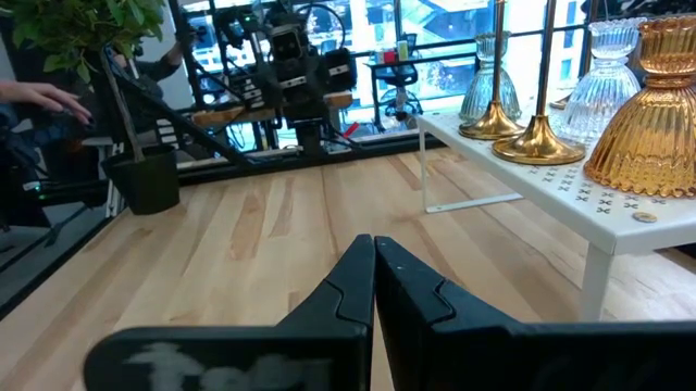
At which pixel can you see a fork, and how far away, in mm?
This image doesn't seem to have a fork in it.
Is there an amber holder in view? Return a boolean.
True
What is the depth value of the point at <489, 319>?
59 mm
